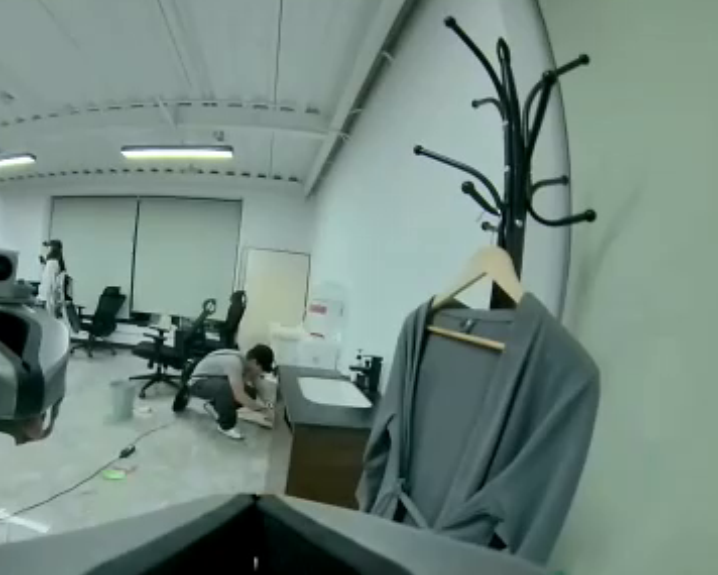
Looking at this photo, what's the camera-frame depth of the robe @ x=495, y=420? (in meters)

0.422

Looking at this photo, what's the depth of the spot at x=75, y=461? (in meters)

1.093

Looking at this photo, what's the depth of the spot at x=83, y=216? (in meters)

3.115

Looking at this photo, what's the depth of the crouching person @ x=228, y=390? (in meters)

1.939

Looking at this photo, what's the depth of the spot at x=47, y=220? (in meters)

2.839

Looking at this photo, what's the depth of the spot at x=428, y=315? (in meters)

0.663

